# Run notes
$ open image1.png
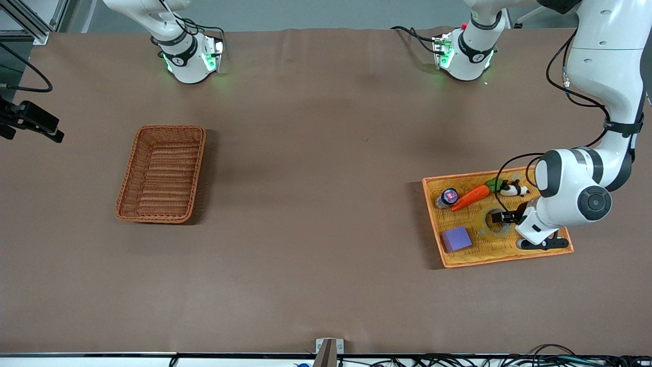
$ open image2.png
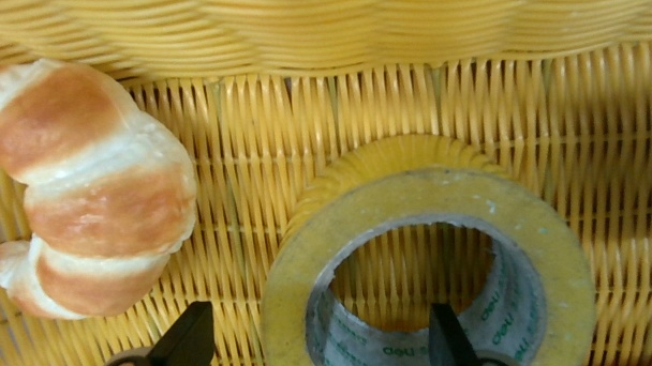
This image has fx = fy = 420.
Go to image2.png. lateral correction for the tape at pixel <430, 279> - right
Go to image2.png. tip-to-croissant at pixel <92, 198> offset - left by 6.9 cm, then up by 5.8 cm, then back by 3.1 cm
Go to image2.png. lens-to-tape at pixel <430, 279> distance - 18.8 cm
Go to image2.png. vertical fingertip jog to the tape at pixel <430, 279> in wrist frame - up by 1.3 cm
